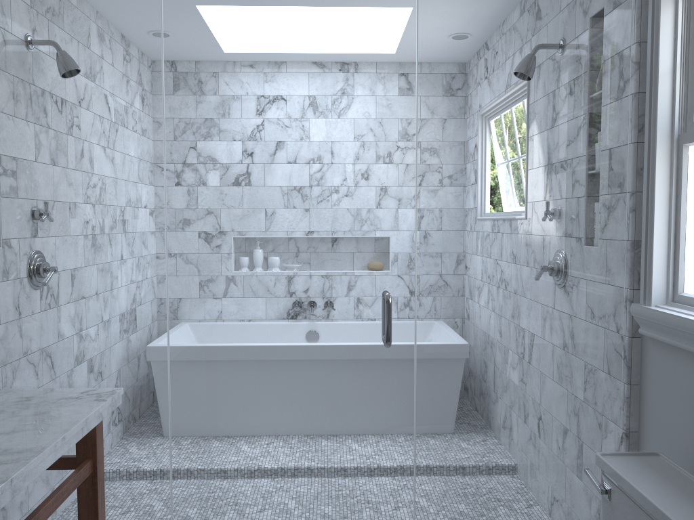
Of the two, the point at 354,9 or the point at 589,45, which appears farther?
the point at 354,9

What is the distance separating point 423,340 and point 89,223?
3303 millimetres

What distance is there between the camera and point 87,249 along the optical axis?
5.20 m

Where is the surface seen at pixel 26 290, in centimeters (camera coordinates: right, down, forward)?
(-246, 23, 463)

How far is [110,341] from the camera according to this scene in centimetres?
514

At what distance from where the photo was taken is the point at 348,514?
4.04 meters

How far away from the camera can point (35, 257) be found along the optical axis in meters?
4.75

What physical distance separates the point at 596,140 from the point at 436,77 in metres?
2.33

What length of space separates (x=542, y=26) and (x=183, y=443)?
516 cm

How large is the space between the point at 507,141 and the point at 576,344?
2526 millimetres

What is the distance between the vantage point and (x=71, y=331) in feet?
15.7

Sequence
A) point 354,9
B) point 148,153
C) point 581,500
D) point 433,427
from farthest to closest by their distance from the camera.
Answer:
point 354,9 > point 148,153 > point 433,427 > point 581,500

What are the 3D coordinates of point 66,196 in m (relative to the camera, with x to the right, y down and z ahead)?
(-2.43, -0.56, 5.22)

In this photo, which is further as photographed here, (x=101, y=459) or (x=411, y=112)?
(x=411, y=112)

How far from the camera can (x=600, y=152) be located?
5.16 m

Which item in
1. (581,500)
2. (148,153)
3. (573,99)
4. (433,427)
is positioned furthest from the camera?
(148,153)

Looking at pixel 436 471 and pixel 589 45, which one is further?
pixel 589 45

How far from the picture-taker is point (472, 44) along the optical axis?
22.3 ft

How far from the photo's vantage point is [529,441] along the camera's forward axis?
4.74 meters

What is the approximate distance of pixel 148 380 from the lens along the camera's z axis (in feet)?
18.4

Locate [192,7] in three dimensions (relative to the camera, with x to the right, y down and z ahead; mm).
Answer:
(-1594, -2598, 6185)

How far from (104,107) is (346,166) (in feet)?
8.26

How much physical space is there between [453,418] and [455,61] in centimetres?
419
